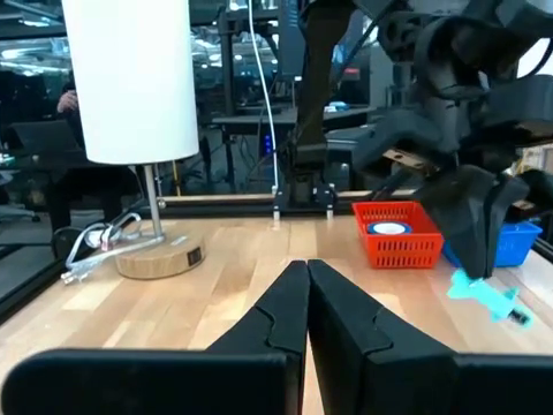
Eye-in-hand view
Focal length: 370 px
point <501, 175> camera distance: 299 millimetres
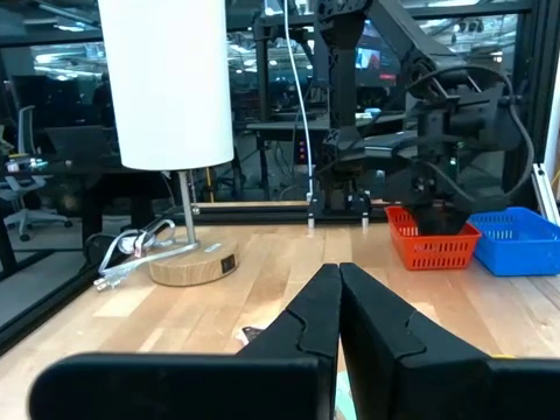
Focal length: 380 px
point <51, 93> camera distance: 3655 millimetres
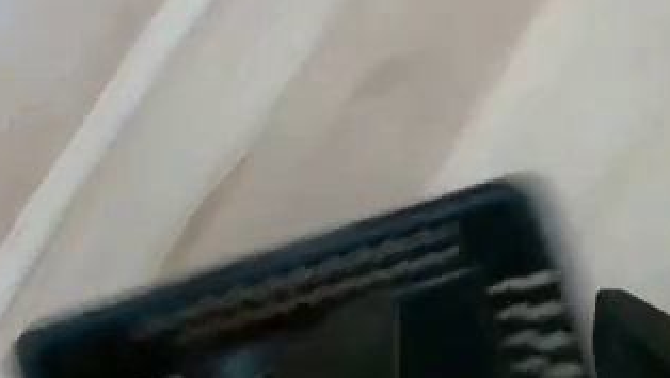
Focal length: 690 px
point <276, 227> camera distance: 193 millimetres
